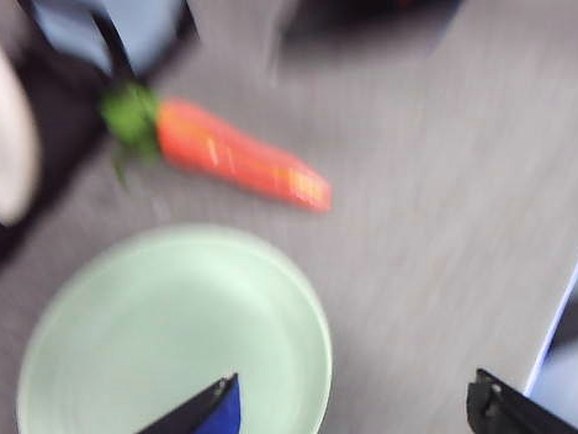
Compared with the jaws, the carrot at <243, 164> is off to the left.
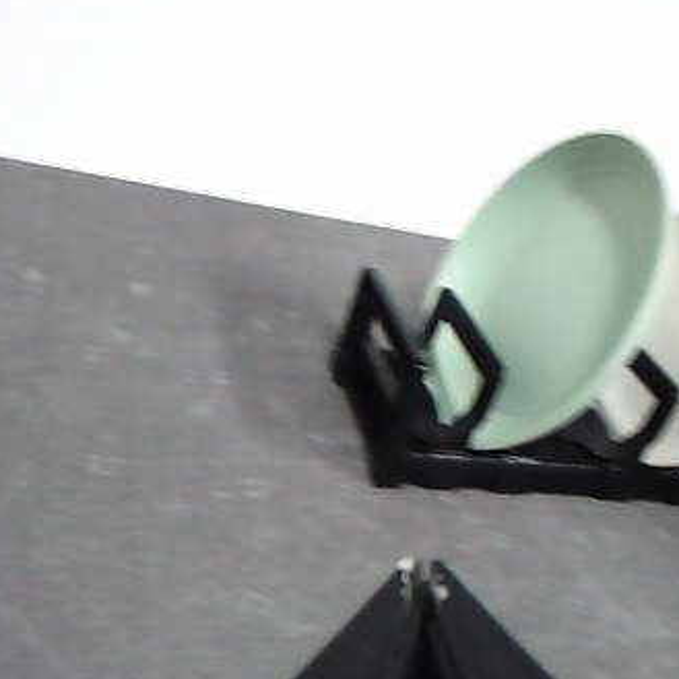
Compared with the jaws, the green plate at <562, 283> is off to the right.
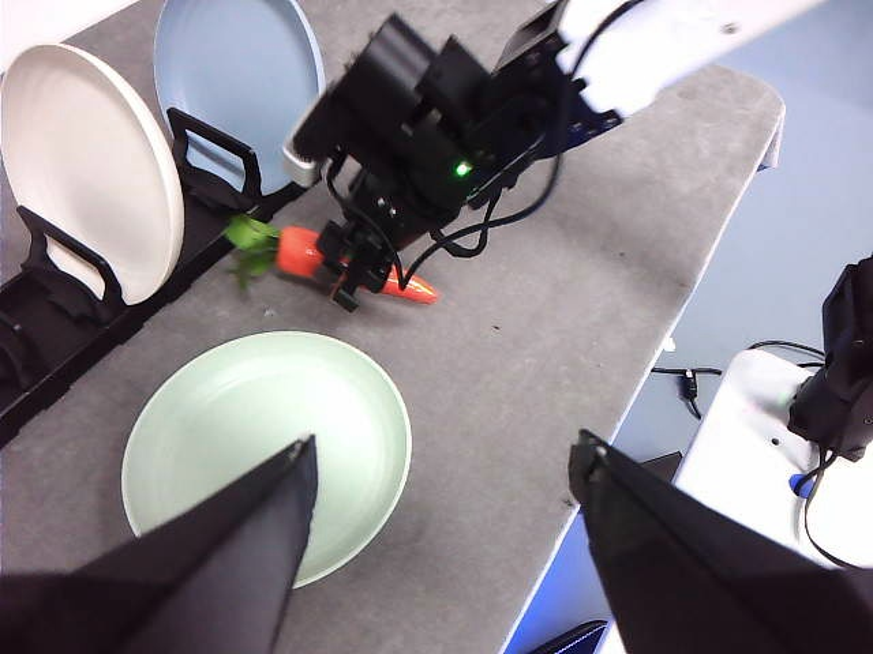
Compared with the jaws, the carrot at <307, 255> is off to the left.
